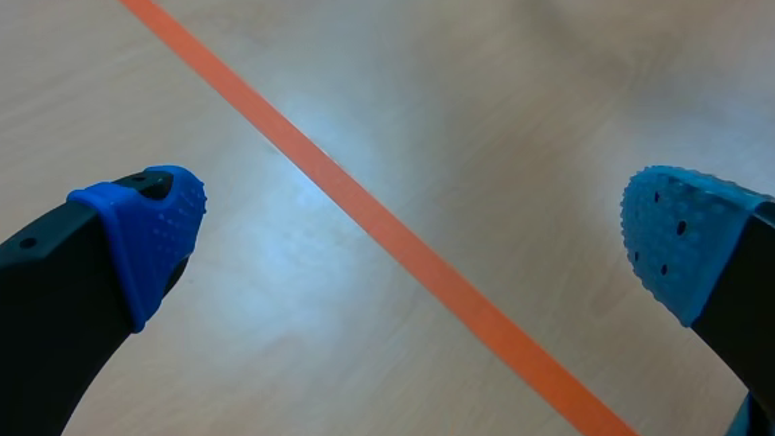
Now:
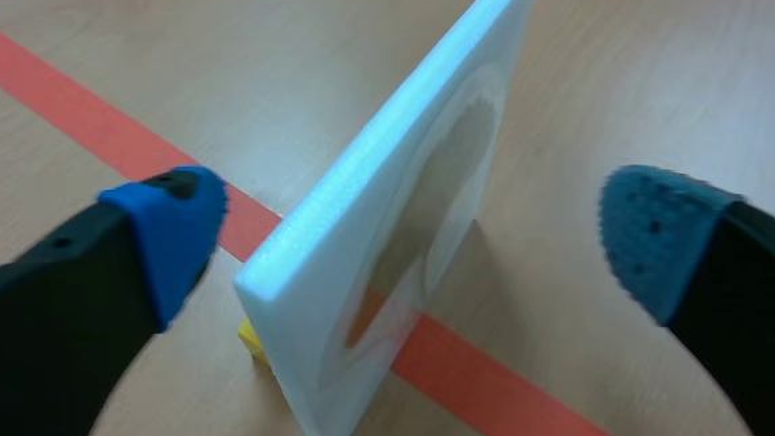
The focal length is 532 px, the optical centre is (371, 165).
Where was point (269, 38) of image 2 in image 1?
[332, 55]
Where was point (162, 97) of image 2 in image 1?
[267, 76]
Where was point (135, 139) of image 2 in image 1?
[251, 96]
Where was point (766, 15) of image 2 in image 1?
[630, 95]
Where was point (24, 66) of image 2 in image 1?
[192, 45]
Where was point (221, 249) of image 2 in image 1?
[289, 158]
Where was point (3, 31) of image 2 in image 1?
[180, 23]
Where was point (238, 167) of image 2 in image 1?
[304, 121]
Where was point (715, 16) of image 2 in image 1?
[598, 90]
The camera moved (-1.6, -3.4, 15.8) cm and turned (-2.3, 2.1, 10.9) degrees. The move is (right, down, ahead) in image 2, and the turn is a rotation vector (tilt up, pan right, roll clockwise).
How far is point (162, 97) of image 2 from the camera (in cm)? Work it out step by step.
Same point in image 1: (267, 76)
Lens distortion: small
With the camera's turn undone = (267, 76) rotated by (2.3, -2.1, -10.9) degrees = (229, 77)
Shift in x = 229 - 162 = 67 px
Pixels from centre = 229 - 371 = -142 px
Depth = (focal length * move right - pixels from centre * move ahead) / shift = (532 * (-1.6) - (-142) * 15.8) / 67 = (-851.2 - (-2243.6)) / 67 = 1392.4 / 67 = 20.8 cm
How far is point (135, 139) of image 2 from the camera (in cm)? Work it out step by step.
Same point in image 1: (251, 96)
Lens distortion: small
With the camera's turn undone = (251, 96) rotated by (2.3, -2.1, -10.9) degrees = (217, 100)
Shift in x = 217 - 135 = 82 px
Pixels from centre = 217 - 371 = -154 px
Depth = (focal length * move right - pixels from centre * move ahead) / shift = (532 * (-1.6) - (-154) * 15.8) / 82 = (-851.2 - (-2433.2)) / 82 = 1582 / 82 = 19.3 cm
